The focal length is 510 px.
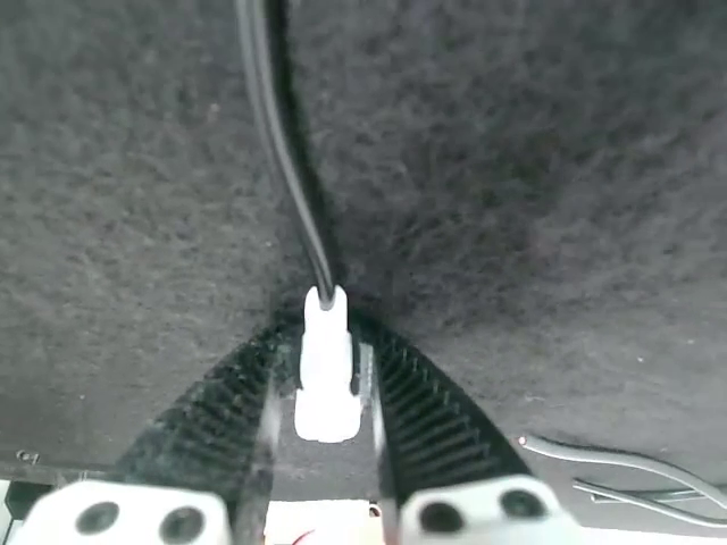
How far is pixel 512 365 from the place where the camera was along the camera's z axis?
12.9 cm

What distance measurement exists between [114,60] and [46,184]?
2.7 centimetres

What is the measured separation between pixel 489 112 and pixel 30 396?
15.1cm

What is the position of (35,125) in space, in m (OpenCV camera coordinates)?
(-0.040, -0.017, 0.064)

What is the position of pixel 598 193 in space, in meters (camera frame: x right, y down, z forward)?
(0.034, -0.010, 0.074)

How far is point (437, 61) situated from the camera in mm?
55

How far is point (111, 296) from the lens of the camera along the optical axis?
101mm

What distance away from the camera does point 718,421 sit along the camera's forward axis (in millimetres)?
169

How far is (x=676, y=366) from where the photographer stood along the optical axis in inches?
5.07

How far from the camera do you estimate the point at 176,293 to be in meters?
0.099

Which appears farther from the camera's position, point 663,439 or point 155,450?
point 663,439

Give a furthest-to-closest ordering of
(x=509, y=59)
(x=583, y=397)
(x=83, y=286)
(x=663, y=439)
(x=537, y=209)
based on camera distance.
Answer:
(x=663, y=439) > (x=583, y=397) > (x=83, y=286) > (x=537, y=209) > (x=509, y=59)

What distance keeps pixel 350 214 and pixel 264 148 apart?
0.057ft

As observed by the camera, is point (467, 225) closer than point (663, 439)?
Yes

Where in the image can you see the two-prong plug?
[325, 392]

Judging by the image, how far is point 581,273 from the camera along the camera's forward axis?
0.092m

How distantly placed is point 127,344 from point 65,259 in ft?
0.116

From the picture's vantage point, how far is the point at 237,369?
10.3 centimetres
